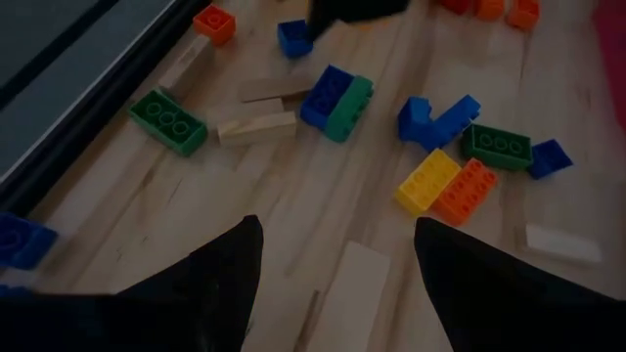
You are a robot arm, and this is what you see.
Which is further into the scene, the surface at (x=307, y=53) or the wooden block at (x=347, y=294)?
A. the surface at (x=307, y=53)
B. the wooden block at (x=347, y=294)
A.
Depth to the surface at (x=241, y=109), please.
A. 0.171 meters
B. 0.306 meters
B.
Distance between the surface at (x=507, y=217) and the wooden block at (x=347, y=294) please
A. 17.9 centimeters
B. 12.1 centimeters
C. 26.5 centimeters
A.
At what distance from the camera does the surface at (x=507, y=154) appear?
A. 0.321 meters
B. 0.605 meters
A.
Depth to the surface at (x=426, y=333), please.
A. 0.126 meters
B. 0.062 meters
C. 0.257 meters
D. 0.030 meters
C.
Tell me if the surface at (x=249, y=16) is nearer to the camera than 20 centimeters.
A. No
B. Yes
A.
